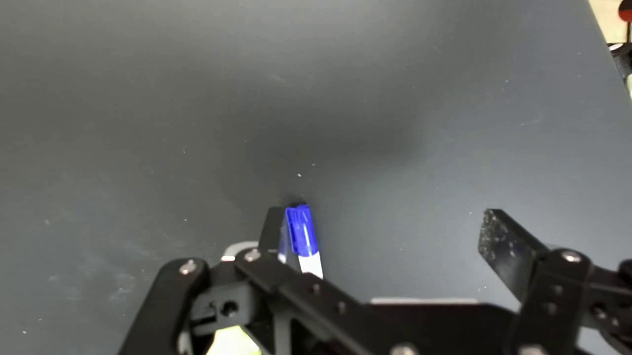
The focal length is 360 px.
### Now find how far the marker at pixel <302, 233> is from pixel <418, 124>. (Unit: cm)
~11.4 cm

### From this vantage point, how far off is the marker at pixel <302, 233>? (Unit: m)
~0.266 m

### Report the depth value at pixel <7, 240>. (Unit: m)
~0.289 m

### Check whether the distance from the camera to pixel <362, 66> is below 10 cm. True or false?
False

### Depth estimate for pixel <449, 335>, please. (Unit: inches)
~3.3 in

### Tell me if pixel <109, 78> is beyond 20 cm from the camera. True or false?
True

